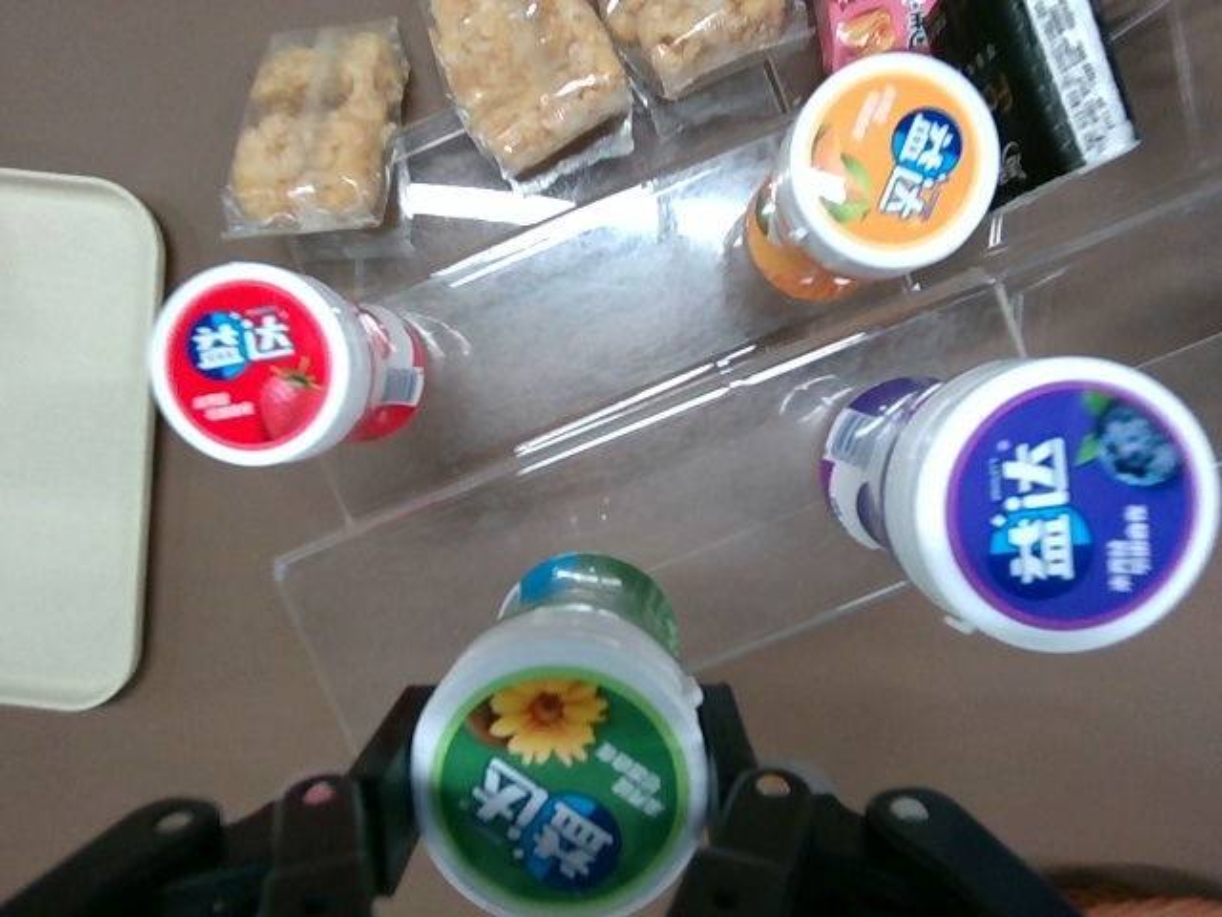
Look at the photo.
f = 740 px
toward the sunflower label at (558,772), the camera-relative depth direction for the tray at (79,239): closer
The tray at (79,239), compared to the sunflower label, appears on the left side in the image.
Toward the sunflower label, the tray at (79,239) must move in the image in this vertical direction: down.
